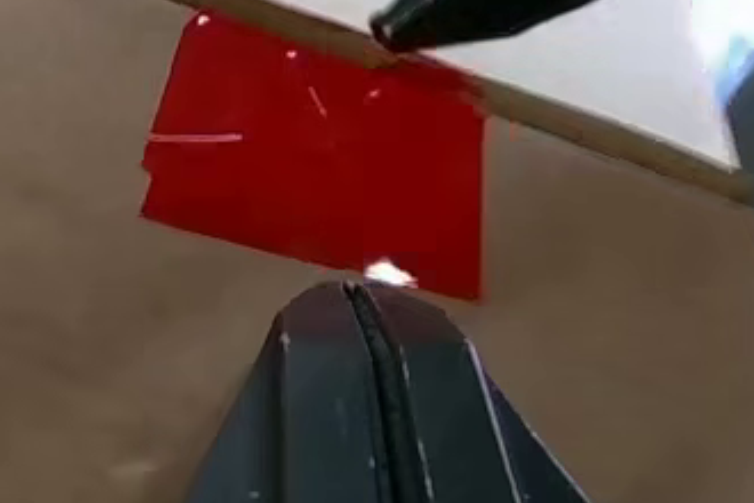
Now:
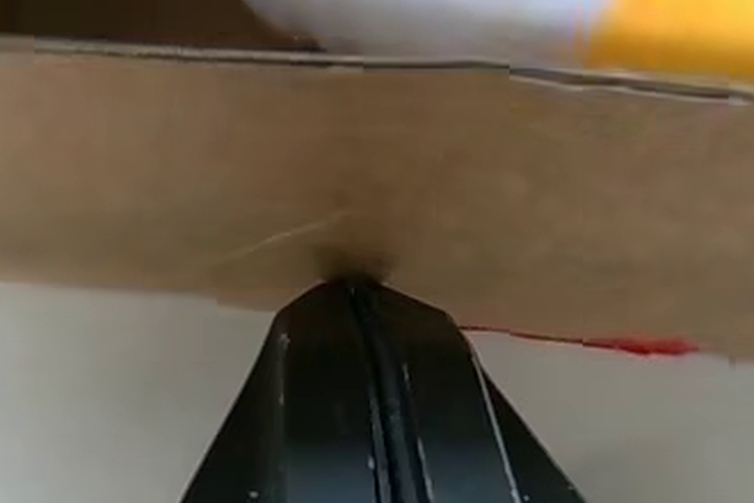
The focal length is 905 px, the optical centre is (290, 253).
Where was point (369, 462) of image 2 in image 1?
on the gripper
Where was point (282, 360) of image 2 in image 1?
on the gripper
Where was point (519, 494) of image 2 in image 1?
on the gripper
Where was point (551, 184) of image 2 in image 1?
out of view
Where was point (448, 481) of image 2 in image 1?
on the gripper
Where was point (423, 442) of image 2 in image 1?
on the gripper
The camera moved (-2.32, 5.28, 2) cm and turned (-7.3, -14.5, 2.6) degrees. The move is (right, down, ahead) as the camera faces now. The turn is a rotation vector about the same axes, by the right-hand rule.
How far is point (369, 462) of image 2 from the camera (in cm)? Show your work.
In image 1: it moves with the camera, so can't triangulate
Estimated depth ≈ 6.4 cm
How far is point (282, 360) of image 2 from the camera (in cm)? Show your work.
In image 1: it moves with the camera, so can't triangulate
Estimated depth ≈ 7.3 cm
